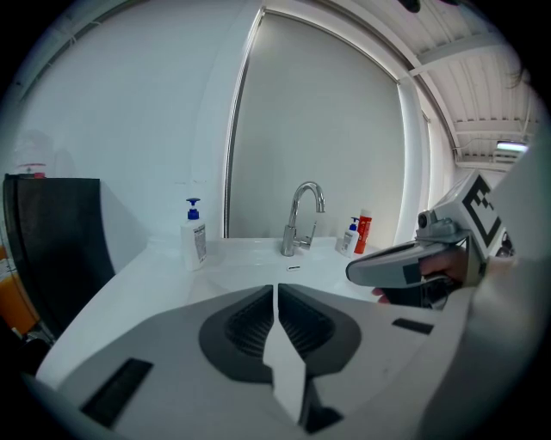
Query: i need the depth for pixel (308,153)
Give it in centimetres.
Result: approx. 62 cm
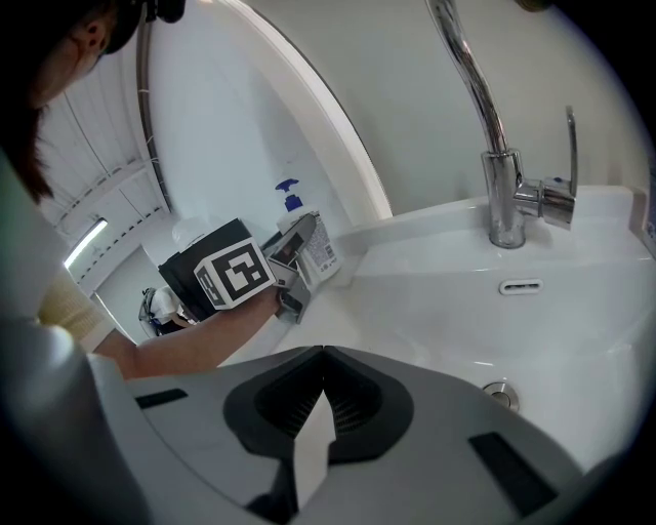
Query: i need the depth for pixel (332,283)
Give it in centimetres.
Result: approx. 30 cm
